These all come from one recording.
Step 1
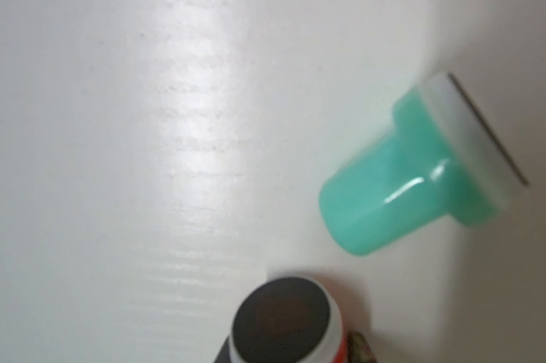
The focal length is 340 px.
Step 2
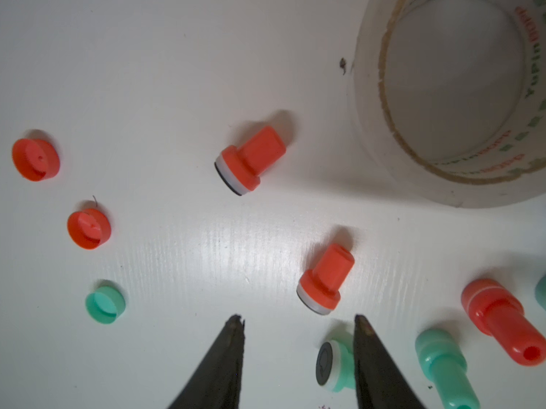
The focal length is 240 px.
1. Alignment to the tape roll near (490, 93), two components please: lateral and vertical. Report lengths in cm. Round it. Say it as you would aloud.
Ten centimetres right, seven centimetres up.
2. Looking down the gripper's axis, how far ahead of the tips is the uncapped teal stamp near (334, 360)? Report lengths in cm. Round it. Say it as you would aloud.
Three centimetres.
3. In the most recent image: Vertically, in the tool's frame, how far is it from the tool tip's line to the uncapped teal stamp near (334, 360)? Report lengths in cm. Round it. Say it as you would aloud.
Seven centimetres down.
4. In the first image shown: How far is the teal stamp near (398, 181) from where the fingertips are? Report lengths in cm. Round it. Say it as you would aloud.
Six centimetres.
